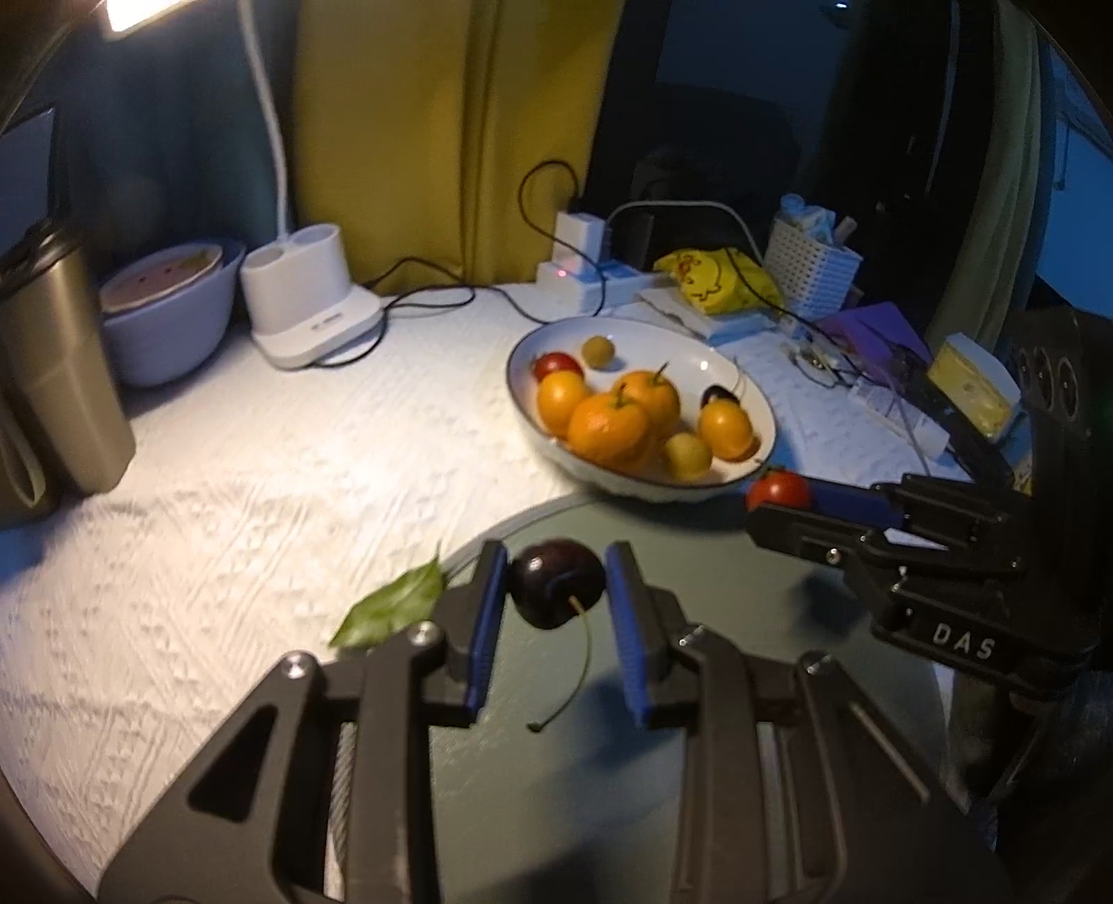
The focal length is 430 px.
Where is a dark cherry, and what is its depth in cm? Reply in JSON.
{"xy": [556, 580], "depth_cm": 11.3}
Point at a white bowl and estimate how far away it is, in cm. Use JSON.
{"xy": [757, 411], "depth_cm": 26.5}
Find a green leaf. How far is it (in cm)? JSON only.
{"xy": [392, 605], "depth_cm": 16.1}
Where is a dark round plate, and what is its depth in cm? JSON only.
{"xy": [632, 788], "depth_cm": 12.0}
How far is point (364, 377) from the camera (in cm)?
27.2
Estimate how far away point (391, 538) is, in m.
0.188
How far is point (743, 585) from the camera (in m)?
0.193
